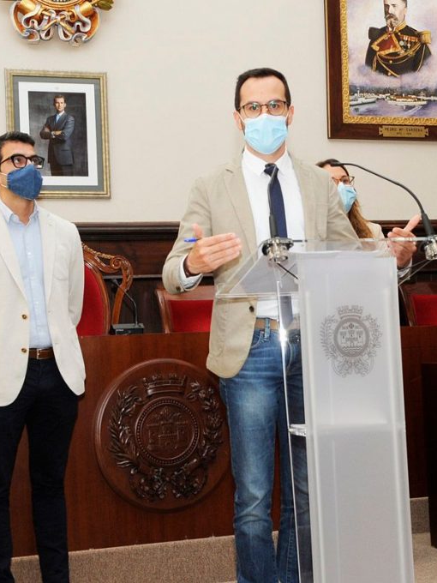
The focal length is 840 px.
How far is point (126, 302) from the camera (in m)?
3.447
